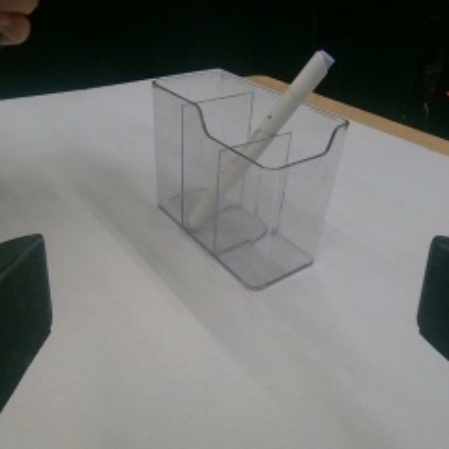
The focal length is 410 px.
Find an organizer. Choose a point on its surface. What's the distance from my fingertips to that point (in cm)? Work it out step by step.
Where the fingertips would meet: pixel (220, 247), depth ≈ 11.2 cm
Organizer: pixel (259, 234), depth ≈ 23.7 cm
Forward = object depth − fingertip depth = 23.7 − 11.2 = 12.5 cm
Right of the fingertips ≈ 3.2 cm
Down from the fingertips ≈ 0.0 cm
Straight-line distance = √(forward² + right² + down²) = √(12.5² + 3.2² + 0.0²) = 12.9 cm
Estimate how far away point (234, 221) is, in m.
0.249
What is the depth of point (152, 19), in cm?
82.8
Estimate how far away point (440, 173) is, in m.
0.409
